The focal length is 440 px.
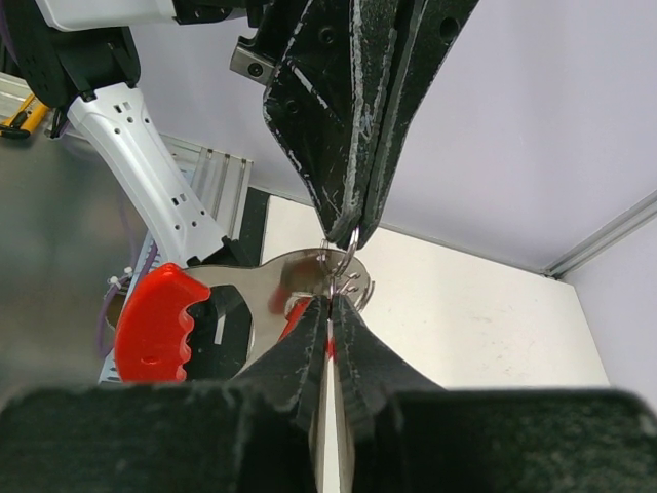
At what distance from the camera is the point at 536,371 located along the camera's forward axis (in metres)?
0.777

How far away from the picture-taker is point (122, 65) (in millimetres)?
423

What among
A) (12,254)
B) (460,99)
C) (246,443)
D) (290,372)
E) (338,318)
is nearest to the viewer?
(246,443)

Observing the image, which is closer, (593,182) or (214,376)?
(214,376)

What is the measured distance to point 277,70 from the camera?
173 millimetres

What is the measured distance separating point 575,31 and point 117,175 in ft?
1.978

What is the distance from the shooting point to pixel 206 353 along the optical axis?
561mm

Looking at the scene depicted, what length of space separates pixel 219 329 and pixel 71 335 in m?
0.171

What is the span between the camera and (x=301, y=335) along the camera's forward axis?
0.106 m

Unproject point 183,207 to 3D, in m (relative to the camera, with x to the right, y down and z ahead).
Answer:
(-0.154, -0.041, 0.471)

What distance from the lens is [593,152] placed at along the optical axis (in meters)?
0.747

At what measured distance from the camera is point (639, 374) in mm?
789

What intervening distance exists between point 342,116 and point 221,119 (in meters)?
0.620

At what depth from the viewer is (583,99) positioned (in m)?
0.667

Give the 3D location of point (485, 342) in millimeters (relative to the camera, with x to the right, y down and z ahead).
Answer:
(273, 168, 767)

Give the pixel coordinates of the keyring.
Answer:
(354, 240)

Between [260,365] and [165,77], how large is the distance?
681 millimetres

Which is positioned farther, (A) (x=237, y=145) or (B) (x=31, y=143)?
(A) (x=237, y=145)
